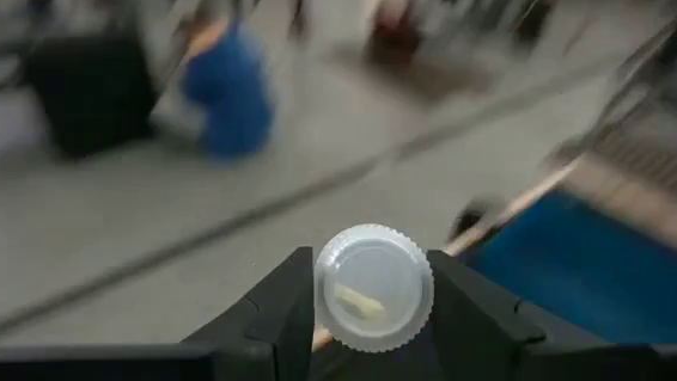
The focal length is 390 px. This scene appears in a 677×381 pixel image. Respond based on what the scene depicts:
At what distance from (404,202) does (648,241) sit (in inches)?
50.65

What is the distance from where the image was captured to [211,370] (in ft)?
0.118

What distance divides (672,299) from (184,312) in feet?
4.345

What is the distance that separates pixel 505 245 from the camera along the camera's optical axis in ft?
1.600

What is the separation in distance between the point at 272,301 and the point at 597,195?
575 millimetres

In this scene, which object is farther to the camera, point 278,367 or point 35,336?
point 35,336

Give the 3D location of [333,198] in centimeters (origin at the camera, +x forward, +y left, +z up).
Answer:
(179.0, 2.5, -3.9)

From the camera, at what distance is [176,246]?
1569 millimetres

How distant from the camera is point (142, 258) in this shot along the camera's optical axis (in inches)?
59.82

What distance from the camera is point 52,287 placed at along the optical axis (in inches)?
55.36

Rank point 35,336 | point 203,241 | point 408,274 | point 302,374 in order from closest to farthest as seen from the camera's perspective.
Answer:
point 302,374
point 408,274
point 35,336
point 203,241

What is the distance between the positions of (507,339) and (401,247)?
45 mm

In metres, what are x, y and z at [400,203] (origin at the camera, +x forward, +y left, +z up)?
(1.757, -0.278, -0.060)

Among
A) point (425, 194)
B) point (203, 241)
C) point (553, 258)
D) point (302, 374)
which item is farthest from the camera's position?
point (425, 194)

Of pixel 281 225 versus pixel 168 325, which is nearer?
pixel 168 325

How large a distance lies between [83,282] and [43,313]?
15.2cm

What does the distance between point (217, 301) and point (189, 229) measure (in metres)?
0.402

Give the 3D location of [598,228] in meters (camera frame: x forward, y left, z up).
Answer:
(0.519, -0.351, -0.052)

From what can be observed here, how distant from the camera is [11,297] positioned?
4.474 ft

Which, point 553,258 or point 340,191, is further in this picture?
point 340,191

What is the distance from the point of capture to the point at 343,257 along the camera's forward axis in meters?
0.106

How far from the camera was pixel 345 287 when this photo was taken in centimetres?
10.5

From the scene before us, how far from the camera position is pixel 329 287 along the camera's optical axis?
0.343 ft
